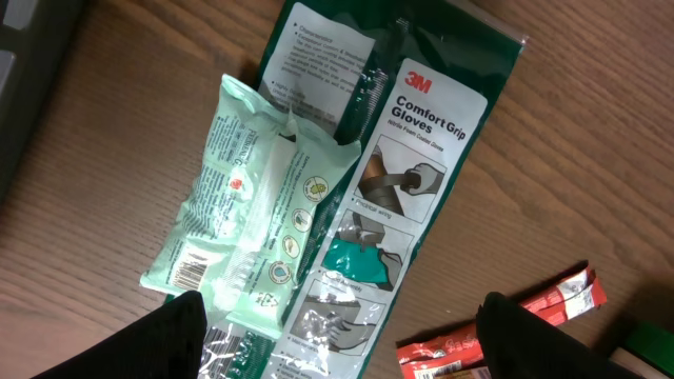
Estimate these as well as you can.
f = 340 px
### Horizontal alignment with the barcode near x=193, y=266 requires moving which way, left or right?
left

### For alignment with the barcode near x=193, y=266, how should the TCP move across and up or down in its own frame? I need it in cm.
left: 7.8, down: 4.5

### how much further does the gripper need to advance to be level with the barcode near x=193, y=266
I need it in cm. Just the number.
7.5

